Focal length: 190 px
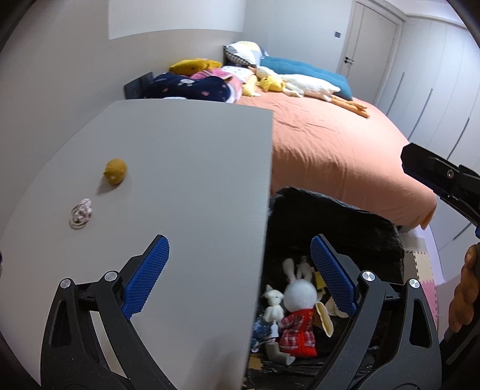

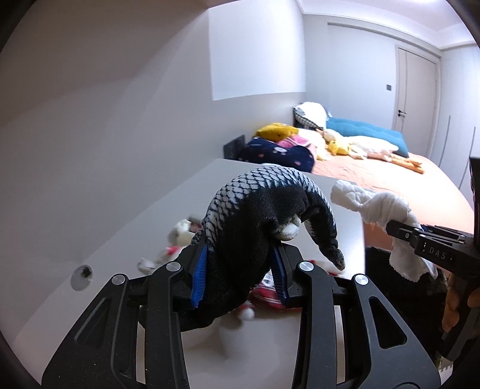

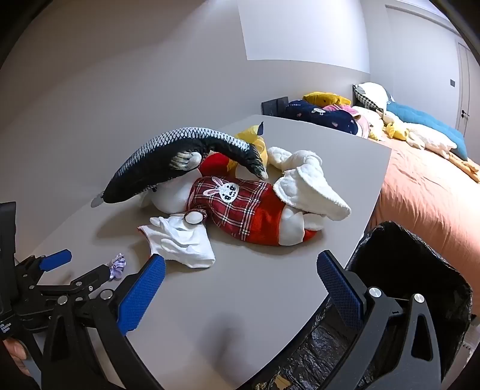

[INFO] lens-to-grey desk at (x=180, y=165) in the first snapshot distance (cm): 27.0
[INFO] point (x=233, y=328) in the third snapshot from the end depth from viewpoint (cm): 13.9
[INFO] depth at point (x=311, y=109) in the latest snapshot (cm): 59.1
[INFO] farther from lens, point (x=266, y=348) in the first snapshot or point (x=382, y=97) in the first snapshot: point (x=382, y=97) in the first snapshot
